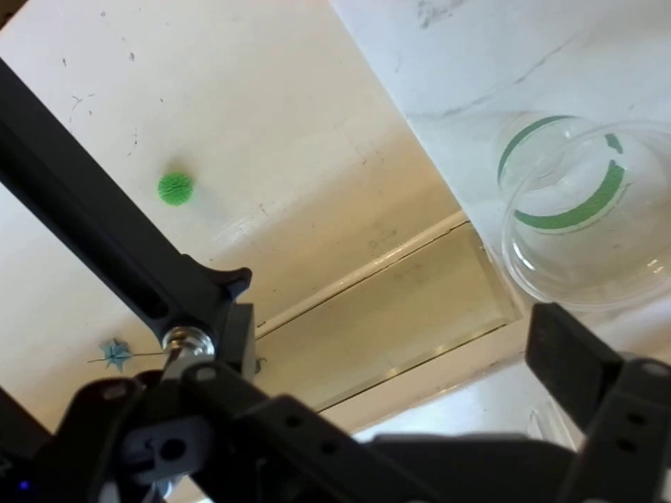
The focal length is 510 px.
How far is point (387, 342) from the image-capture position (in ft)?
2.23

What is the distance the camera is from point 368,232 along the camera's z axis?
617 mm

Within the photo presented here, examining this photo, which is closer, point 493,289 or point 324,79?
point 324,79

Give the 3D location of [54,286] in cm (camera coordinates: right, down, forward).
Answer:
(-38.1, 4.7, 67.1)

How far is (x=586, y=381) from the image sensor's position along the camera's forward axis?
0.13 metres

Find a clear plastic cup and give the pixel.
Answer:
(616,216)

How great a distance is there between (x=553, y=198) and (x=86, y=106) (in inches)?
18.84

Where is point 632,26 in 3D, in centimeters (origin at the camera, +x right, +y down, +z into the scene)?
(16.6, -12.7, 30.2)

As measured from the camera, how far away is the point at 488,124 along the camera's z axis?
13.09 inches

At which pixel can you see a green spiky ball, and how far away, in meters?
(175, 189), 0.595 meters

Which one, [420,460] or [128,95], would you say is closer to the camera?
[420,460]

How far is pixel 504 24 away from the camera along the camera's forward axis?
303 mm

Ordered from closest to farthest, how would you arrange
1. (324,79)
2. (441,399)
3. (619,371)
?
1. (619,371)
2. (441,399)
3. (324,79)

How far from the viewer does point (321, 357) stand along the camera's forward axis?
70.5 centimetres

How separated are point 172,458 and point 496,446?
0.07m

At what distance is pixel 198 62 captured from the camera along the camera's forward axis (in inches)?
20.56

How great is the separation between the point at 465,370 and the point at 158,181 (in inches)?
16.07

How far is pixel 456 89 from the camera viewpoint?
1.057 ft

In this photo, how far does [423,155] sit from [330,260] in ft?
0.55
